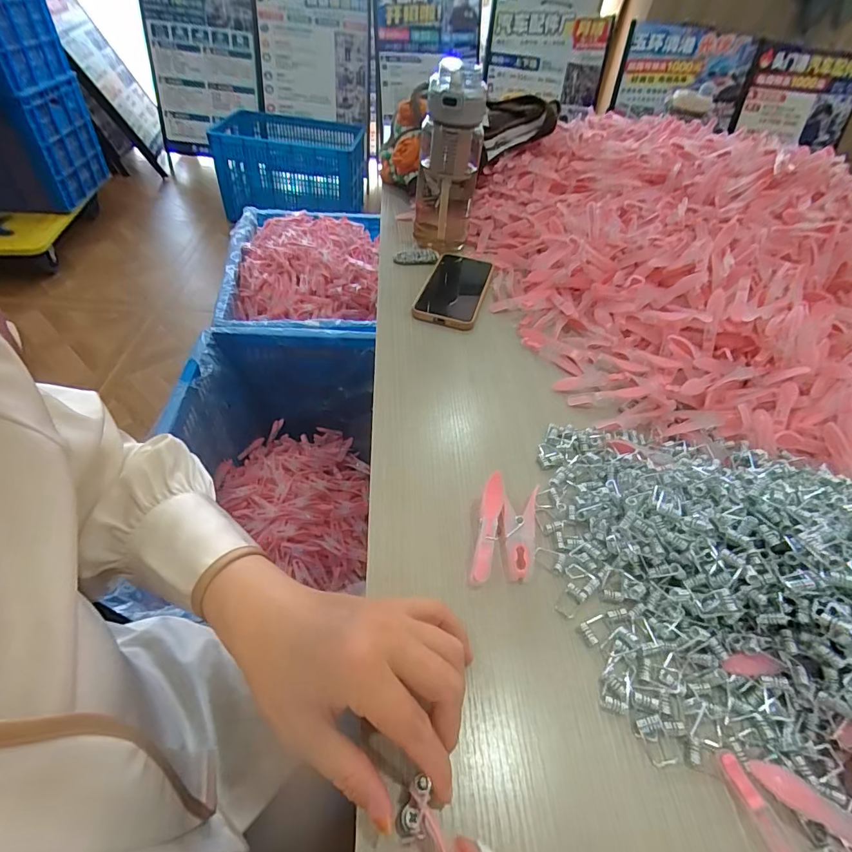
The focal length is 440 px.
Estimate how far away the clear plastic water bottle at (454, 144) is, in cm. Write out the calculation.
Endpoints: (460, 59), (439, 255)
Physical size: about 26.2 cm
Apparent size = sqrt((460 - 439)^2 + (255 - 59)^2) = 197 px
Distance from the camera = focal length * physical size / apparent size = 440 * 26.2 / 197 = 58.5 cm
